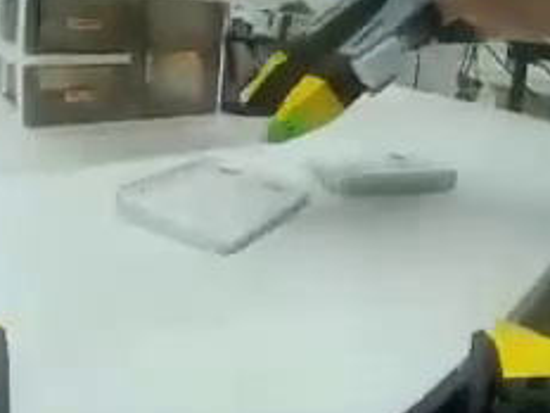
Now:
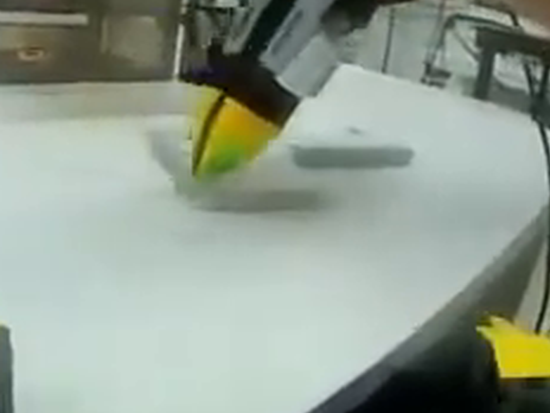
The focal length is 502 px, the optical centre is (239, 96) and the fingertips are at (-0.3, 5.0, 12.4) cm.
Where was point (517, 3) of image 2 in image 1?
out of view
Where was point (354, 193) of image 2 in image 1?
[400, 216]
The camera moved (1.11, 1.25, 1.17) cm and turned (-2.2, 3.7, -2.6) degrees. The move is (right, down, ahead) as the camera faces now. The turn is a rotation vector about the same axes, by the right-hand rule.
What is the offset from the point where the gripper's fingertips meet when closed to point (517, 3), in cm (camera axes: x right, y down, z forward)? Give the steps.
Same point in image 1: out of view, so can't triangulate
Depth ≈ 25.6 cm
Right of the camera ≈ 16.2 cm
Down from the camera ≈ -5.4 cm
Offset = (right, down, depth) - fingertips = (16.2, -5.4, 25.6) - (-0.3, 5.0, 12.4) = (16.5, -10.4, 13.2) cm
Would closing now pinch that exact spot? no
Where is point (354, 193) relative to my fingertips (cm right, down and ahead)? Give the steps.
Same point in image 1: (400, 216)
Lens distortion: too large to triangulate
Depth ≈ 32.3 cm
Right of the camera ≈ 7.6 cm
Down from the camera ≈ 6.4 cm
Offset = (right, down, depth) - fingertips = (7.6, 6.4, 32.3) - (-0.3, 5.0, 12.4) = (7.9, 1.4, 19.9) cm
Would closing now pinch that exact spot? no
